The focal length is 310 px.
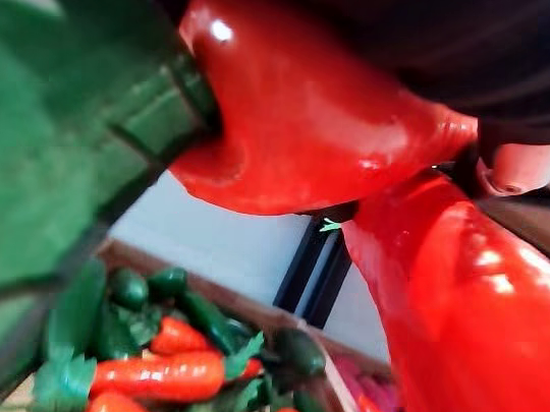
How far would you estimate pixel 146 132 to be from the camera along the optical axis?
0.207 feet

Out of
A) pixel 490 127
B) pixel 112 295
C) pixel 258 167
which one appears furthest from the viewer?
pixel 112 295

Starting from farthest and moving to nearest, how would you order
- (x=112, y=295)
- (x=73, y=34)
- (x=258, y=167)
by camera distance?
(x=112, y=295)
(x=258, y=167)
(x=73, y=34)

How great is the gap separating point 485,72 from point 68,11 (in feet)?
0.227

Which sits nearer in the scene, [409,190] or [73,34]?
[73,34]

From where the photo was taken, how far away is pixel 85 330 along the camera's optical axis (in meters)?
0.291

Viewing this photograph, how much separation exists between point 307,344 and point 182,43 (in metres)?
0.435

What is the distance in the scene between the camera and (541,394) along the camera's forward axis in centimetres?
7.4

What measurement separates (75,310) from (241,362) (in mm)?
166

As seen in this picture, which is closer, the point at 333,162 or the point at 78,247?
the point at 78,247

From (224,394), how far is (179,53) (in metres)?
0.323

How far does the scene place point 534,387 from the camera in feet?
0.244

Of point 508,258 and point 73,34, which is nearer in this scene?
point 73,34

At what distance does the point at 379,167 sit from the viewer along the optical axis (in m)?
0.085

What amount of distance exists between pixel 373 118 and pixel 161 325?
0.363 m

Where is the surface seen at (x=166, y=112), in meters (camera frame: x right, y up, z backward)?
(-0.022, 0.019, -0.065)

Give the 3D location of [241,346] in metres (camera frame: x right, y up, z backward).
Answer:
(-0.038, -0.161, -0.355)

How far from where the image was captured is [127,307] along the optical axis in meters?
0.357

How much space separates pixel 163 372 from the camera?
28.5 cm

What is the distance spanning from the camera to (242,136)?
0.245 feet

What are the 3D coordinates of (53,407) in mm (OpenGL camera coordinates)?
(-142, -130, -203)

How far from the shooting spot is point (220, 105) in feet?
0.236

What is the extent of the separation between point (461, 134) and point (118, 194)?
11.1 cm
